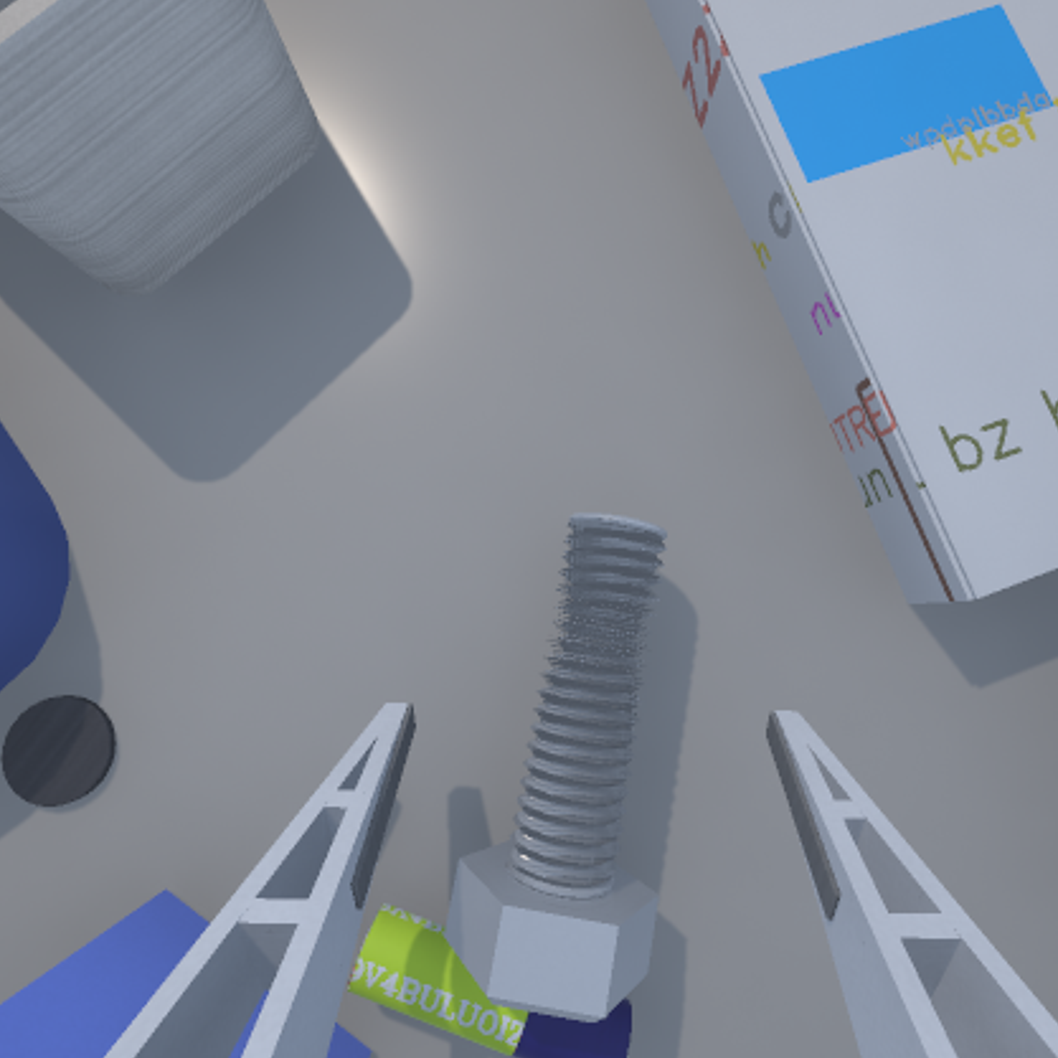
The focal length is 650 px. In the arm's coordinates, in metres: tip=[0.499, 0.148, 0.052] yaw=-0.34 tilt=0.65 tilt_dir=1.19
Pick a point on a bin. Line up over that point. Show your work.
Bin: pixel (64, 82)
Where the gripper would land if it went straight down: (586, 708)
Gap right in the picture ≈ -0.088 m
Gap up in the picture ≈ 0.100 m
Picture right, in the arm's axes = (cos(yaw), sin(yaw)) = (cos(-0.34), sin(-0.34)) = (0.943, -0.333)
Picture up, in the arm's axes = (-sin(yaw), cos(yaw)) = (0.333, 0.943)
Move = gap right * picture right + gap up * picture up = -0.088 * (0.943, -0.333) + 0.100 * (0.333, 0.943) = (-0.050, 0.124) m
Target = tip + move = (0.499, 0.148) + (-0.050, 0.124) = (0.449, 0.272) m
Distance to move = sqrt((-0.050)^2 + 0.124^2) = 0.134 m
Already lined up (within 0.02 m)? 0.134 >= 0.02, so no
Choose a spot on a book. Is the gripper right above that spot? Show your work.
Book: pixel (1041, 204)
Where the gripper would land if it went straight down: (586, 708)
Gap right in the picture ≈ 0.090 m
Gap up in the picture ≈ 0.104 m
Picture right, in the arm's axes = (cos(yaw), sin(yaw)) = (cos(-0.34), sin(-0.34)) = (0.943, -0.333)
Picture up, in the arm's axes = (-sin(yaw), cos(yaw)) = (0.333, 0.943)
Move = gap right * picture right + gap up * picture up = 0.090 * (0.943, -0.333) + 0.104 * (0.333, 0.943) = (0.120, 0.068) m
Target = tip + move = (0.499, 0.148) + (0.120, 0.068) = (0.619, 0.216) m
Distance to move = sqrt(0.120^2 + 0.068^2) = 0.138 m
Lined up (within 0.02 m)? 0.138 >= 0.02, so no
